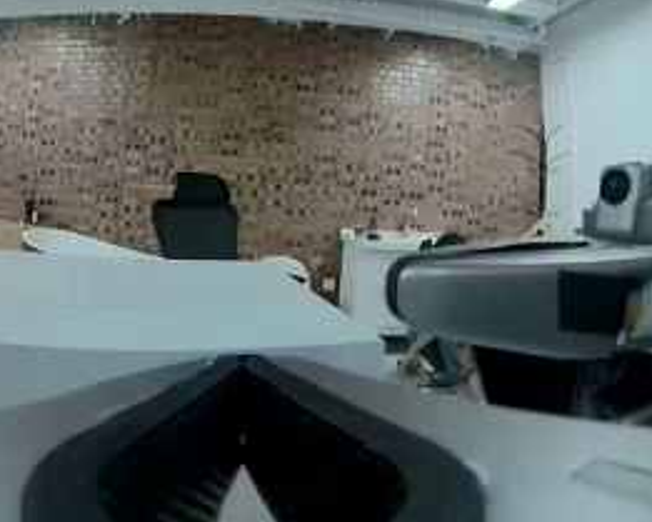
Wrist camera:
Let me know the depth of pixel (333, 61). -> about 2.74 m
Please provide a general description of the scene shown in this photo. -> The photo shows an indoor room with a patterned brick wall at the back and white furniture in front of it. A dark, high-backed chair stands near the wall, and a grey mechanical arm-like device extends in from the right. Dark gripper parts occupy the bottom of the view, below a broad white surface.
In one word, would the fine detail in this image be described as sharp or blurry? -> Blurry
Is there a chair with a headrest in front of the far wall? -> Yes, there is.
